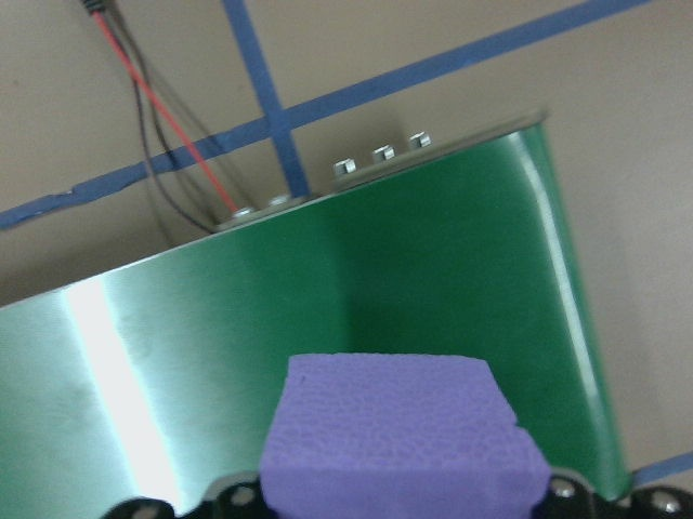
1. Check whether the distance from the camera to pixel column 387, row 420 exceeds 23 cm. True or false?
False
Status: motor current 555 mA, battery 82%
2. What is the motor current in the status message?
The motor current is 555 mA.
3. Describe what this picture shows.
A purple block is held in front of a shiny green panel with metal terminals and wires along one edge, on a beige surface marked with blue tape.
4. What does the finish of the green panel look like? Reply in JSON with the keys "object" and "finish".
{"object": "green panel", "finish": "smooth and glossy"}
5. need distance pixel column 575, row 295 to the purple block at column 402, row 433
Answer in centimetres.
Approx. 10.3 cm
6. depth from camera for the purple block at column 402, row 433
Answer in centimetres.
Approx. 11.7 cm
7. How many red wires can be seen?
There is one red wire.
8. Say how far pixel column 553, row 287 is from pixel column 259, row 332. Answer in centimetres.
Approx. 10.9 cm
